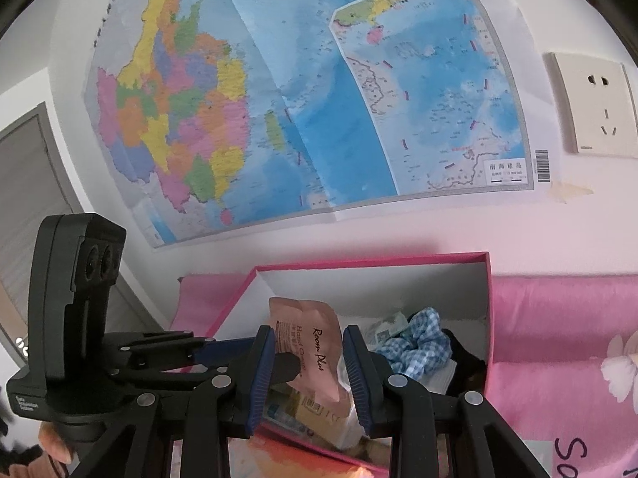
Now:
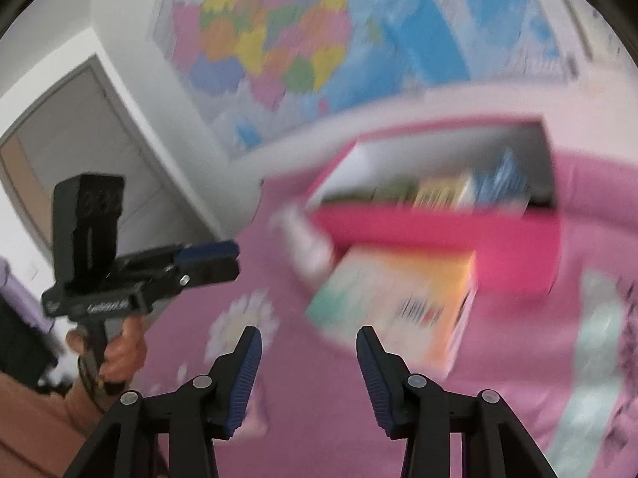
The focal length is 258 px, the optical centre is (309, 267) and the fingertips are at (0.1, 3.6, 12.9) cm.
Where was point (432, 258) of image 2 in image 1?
[315, 466]
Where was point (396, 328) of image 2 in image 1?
out of view
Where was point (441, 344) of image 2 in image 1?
out of view
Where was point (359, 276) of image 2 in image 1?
[245, 468]
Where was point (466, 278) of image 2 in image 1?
out of view
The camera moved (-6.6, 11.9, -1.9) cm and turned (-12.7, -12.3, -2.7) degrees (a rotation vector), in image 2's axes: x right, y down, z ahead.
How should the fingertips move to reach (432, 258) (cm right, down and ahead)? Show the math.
Match in image 1: (315, 466)
Lens distortion: too large to triangulate
Depth by eye ~ 19.1 cm
Right of the camera ~ 9.9 cm
Down from the camera ~ -0.7 cm
Offset = (right, down, depth) - fingertips = (9.9, -0.7, 19.1) - (0.1, 3.6, 12.9) = (9.8, -4.3, 6.2) cm
Between the fingers? no
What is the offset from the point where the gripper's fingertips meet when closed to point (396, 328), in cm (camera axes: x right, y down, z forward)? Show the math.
Match in image 1: out of view, so can't triangulate
Depth by eye ~ 16.4 cm
Right of the camera ~ 5.8 cm
Down from the camera ~ 4.2 cm
Offset = (right, down, depth) - fingertips = (5.8, 4.2, 16.4) - (0.1, 3.6, 12.9) = (5.7, 0.6, 3.5) cm
Between the fingers? no
